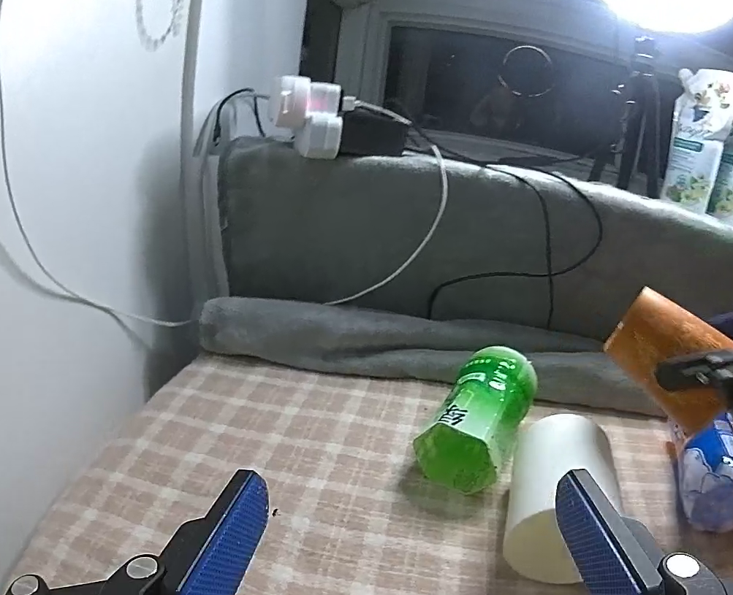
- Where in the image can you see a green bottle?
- (480, 418)
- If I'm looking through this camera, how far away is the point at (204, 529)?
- 3.3 in.
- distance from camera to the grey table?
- I can't answer that: there isn't a grey table in the photo.
